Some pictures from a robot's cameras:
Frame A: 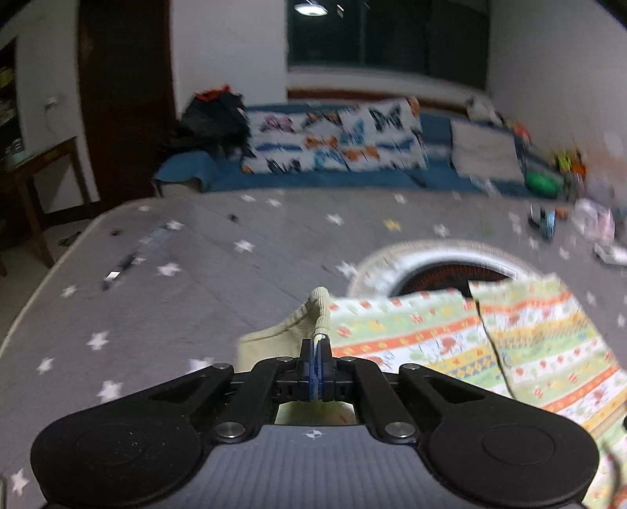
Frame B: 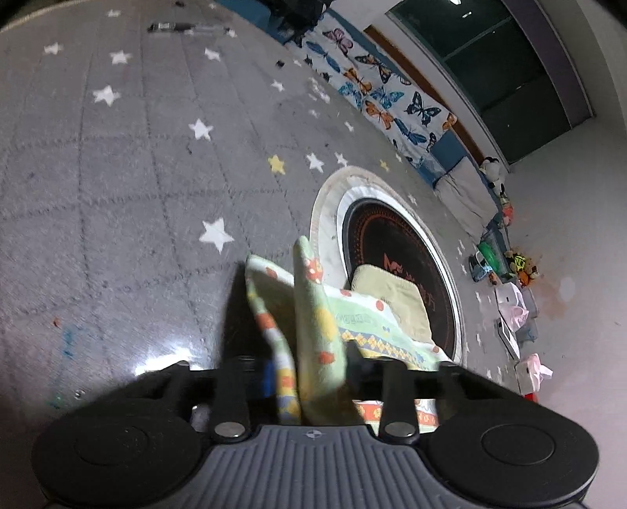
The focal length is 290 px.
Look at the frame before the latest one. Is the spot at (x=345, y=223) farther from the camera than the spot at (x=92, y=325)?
Yep
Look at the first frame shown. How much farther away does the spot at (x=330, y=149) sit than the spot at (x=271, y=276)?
135 cm
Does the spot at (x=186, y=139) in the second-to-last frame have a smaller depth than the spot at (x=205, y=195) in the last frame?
Nope
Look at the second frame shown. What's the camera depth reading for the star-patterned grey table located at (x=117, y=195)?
14 cm
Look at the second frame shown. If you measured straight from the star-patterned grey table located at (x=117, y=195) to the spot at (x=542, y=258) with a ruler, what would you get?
268 cm
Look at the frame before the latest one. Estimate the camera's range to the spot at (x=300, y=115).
164 cm
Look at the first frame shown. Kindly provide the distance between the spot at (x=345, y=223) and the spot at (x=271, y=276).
15 cm
